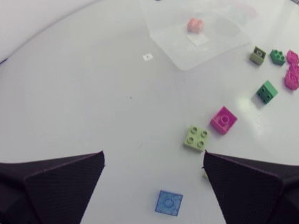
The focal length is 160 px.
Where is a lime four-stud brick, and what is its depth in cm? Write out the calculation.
Pixel: (197, 137)
Opposite edges: (192, 149), (200, 128)
Size in the image = √((200 - 192)² + (149 - 128)²) = 22 px
Real size ≈ 3.2 cm
Distance = focal length × real size / size in the image = 160 × 3.2 / 22 = 23.3 cm
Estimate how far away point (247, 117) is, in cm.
24.8
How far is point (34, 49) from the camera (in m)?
0.389
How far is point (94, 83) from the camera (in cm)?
30.2
